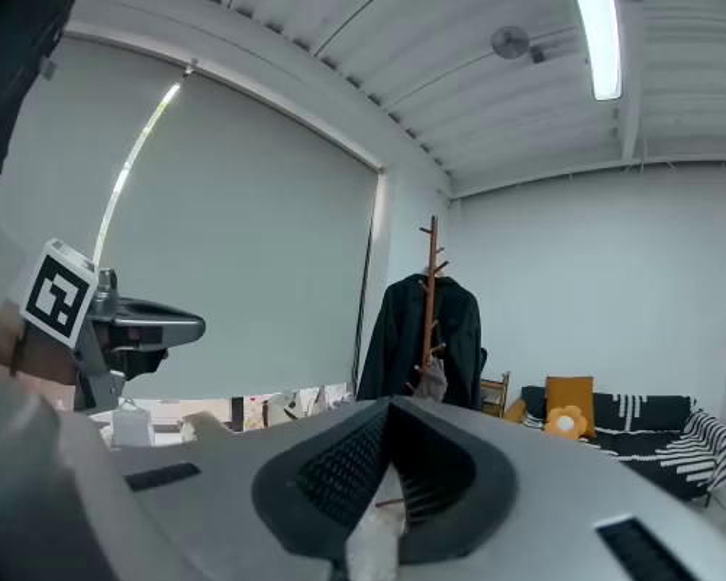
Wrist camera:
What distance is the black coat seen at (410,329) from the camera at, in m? Roughly 1.051 meters.
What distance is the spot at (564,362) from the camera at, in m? Roughly 1.441 meters.
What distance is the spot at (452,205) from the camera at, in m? Roughly 2.607 meters.
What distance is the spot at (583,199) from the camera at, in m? Roughly 1.448 meters.
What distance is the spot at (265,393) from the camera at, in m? Roughly 1.396 meters.
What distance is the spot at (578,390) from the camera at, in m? Roughly 1.204 meters.
